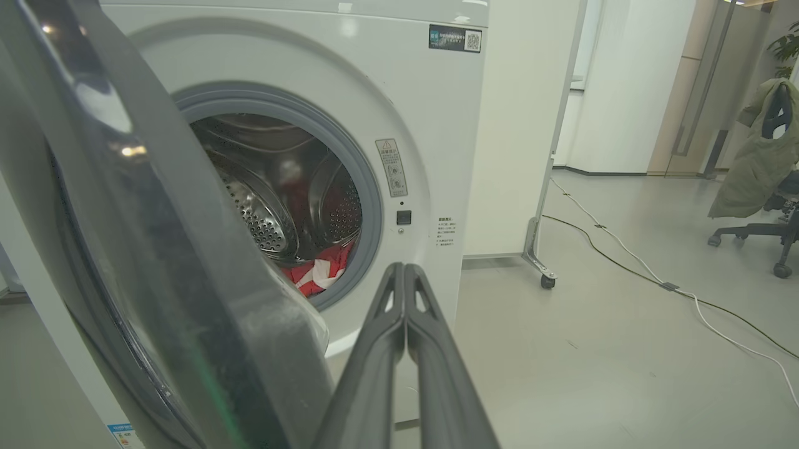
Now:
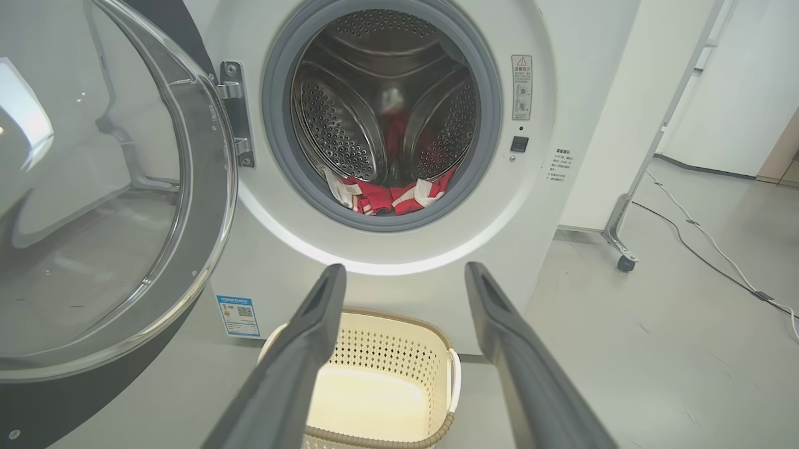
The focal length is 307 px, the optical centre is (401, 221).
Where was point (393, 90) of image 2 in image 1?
[287, 162]
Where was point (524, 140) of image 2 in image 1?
[407, 212]
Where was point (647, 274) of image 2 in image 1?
[569, 287]
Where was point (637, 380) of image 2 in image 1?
[569, 404]
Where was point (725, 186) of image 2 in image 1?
[623, 185]
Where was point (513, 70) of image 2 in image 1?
[380, 153]
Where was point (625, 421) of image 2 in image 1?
out of view
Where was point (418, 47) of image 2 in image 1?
hidden
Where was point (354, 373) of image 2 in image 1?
out of view
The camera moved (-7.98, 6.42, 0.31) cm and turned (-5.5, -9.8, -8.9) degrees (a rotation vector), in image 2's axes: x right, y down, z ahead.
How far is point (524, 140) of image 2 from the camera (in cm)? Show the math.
In image 1: (407, 212)
Lens distortion: small
Without the rotation = (407, 212) rotated by (5.5, 9.8, 8.9) degrees = (464, 187)
Parallax in x = 464 - 524 = -60 px
Pixels from centre = 464 - 401 = 63 px
Depth = (focal length · move right - pixels from centre · move ahead) / parallax = (307 · (-7.98) - 63 · 0.31) / (-60) = (-2449.86 - 19.53) / (-60) = -2469.39 / (-60) = 41.2 cm
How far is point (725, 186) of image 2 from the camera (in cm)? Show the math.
In image 1: (623, 185)
Lens distortion: too large to triangulate
Depth ≈ 217.7 cm
